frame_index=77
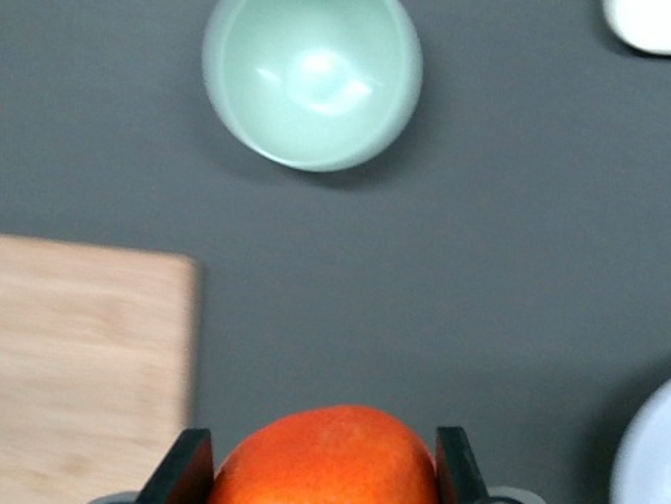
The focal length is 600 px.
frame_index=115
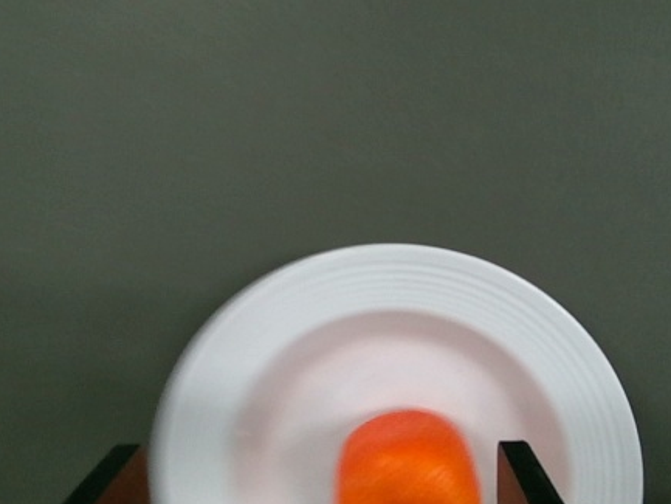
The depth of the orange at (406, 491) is 0.25 m.
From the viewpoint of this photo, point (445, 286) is 0.27 m away.
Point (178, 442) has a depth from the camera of 0.29 m.
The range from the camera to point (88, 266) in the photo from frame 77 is 0.47 m.
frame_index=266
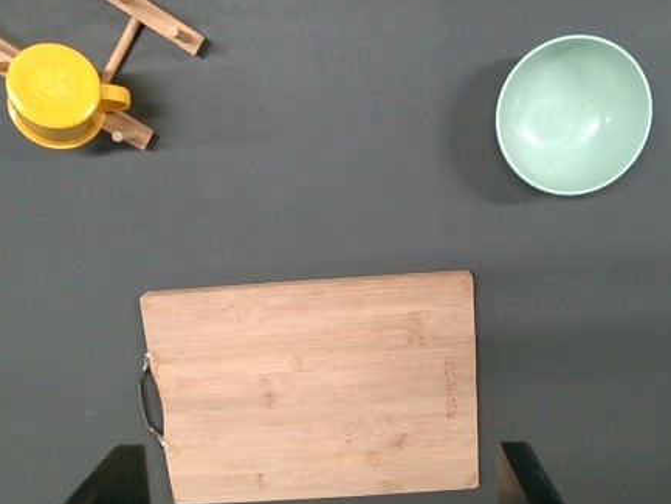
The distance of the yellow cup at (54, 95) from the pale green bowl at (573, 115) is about 0.44 m.
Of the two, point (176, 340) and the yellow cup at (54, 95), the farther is point (176, 340).
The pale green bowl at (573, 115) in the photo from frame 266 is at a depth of 0.54 m.
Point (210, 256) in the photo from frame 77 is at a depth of 0.47 m.
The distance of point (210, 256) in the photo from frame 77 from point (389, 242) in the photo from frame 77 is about 0.14 m.
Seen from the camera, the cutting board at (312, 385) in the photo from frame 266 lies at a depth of 0.62 m.
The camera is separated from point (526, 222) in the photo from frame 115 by 0.29 m.
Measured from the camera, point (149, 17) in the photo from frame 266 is 0.53 m away.
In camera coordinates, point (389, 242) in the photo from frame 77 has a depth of 0.46 m.
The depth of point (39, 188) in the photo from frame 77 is 0.48 m.
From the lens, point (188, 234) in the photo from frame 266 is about 0.60 m away.
